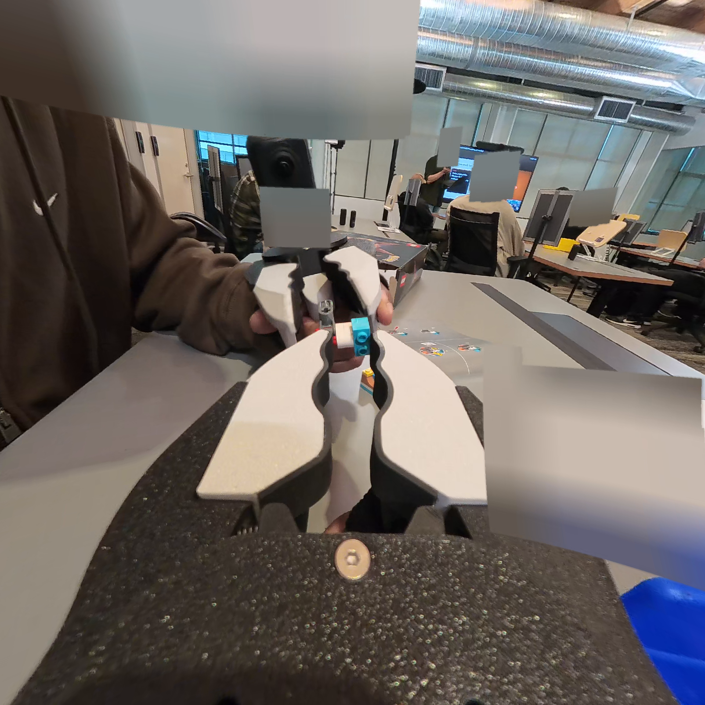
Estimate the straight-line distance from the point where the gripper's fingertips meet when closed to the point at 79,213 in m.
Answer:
0.278

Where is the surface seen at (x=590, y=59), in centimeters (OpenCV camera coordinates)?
(327.8, -402.5, 406.5)

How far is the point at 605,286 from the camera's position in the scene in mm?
2118

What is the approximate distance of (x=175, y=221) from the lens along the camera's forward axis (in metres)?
0.333

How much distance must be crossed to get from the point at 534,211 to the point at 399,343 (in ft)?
7.671

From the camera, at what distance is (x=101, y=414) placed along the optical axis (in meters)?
0.237

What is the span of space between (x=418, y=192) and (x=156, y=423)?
4247 millimetres

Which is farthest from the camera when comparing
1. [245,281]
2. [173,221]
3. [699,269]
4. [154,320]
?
[699,269]

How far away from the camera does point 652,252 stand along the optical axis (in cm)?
372.2

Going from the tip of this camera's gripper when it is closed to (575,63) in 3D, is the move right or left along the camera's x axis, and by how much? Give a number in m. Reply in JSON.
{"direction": "right", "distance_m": 3.072}

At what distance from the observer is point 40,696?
0.128 ft

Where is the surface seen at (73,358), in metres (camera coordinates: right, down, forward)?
(-0.245, 0.006, 0.260)

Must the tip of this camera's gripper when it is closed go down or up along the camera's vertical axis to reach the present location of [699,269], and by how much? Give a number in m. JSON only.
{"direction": "up", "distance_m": 0.875}

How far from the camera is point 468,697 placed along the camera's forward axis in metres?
0.037

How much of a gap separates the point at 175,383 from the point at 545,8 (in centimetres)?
555.4

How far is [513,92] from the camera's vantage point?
16.279 feet

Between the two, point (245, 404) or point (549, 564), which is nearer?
point (549, 564)

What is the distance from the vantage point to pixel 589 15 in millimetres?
3427

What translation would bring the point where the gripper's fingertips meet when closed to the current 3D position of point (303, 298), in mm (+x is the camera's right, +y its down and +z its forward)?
(-36, -31, 72)

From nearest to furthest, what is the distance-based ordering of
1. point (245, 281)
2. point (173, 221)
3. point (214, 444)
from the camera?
point (214, 444)
point (245, 281)
point (173, 221)

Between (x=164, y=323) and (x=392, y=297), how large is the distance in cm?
33.1

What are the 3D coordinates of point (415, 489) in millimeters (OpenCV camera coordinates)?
(14, 31, 67)

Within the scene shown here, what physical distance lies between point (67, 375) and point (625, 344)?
2.422 ft

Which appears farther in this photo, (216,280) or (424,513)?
(216,280)

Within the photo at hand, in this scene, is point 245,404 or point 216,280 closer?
point 245,404

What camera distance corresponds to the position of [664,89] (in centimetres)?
421.1

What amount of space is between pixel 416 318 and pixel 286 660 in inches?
18.90
